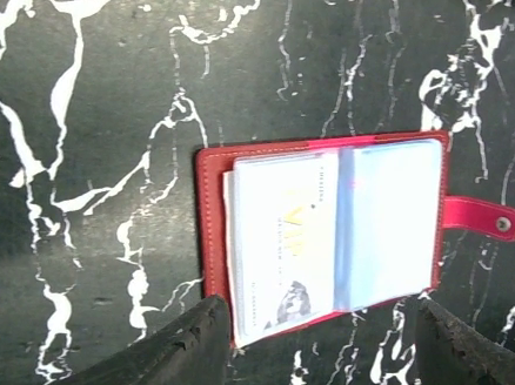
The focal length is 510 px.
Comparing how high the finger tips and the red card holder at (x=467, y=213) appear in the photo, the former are lower.
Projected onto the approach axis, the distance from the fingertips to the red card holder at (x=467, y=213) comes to 14.6 centimetres.
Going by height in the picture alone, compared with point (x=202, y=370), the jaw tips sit higher.
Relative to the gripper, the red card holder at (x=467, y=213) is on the right.
